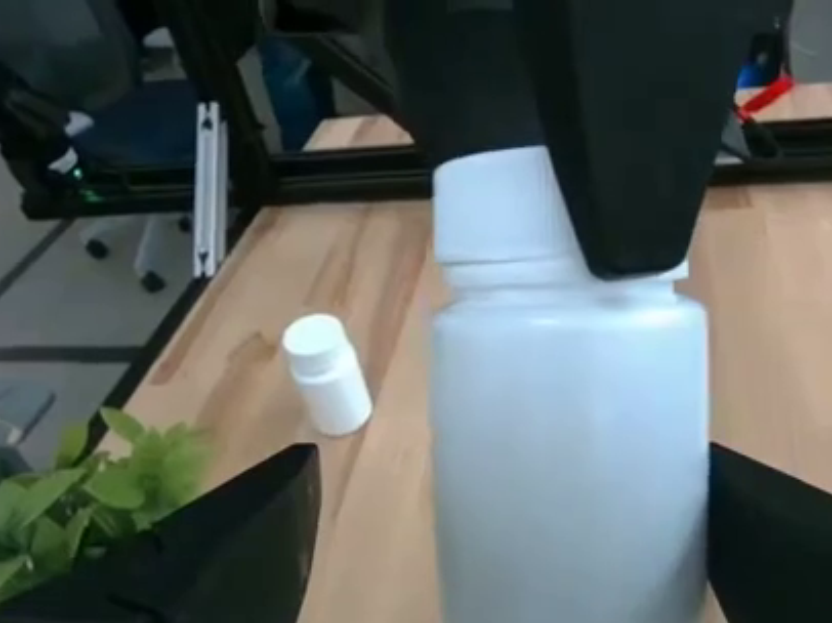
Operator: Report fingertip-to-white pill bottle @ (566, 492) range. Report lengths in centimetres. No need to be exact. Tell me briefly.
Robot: 3 cm, roughly.
